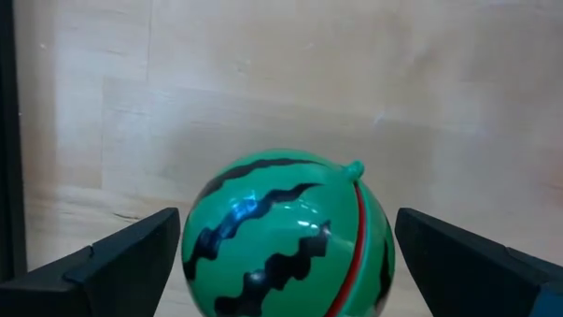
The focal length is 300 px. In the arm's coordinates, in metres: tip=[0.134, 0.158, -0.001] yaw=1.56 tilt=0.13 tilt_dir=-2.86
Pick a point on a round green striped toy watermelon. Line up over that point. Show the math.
Round green striped toy watermelon: pixel (288, 245)
Going straight down, the gripper lands at: (295, 224)
Offset right in the picture: about -0.004 m
Offset up in the picture: about 0.007 m, after correcting for the viewing angle (in raw pixels, the point is below the landing spot)
Picture right, in the arm's axes = (cos(yaw), sin(yaw)) = (cos(1.56), sin(1.56)) = (0.011, 1.000)
Picture up, in the arm's axes = (-sin(yaw), cos(yaw)) = (-1.000, 0.011)
Move = offset right * picture right + offset up * picture up = -0.004 * (0.011, 1.000) + 0.007 * (-1.000, 0.011) = (-0.007, -0.004) m
Goal = tip + move = (0.134, 0.158) + (-0.007, -0.004) = (0.127, 0.154) m
Distance to move = sqrt((-0.007)^2 + (-0.004)^2) = 0.008 m
Lined up before the move (within 0.02 m)? 0.008 < 0.02, so yes
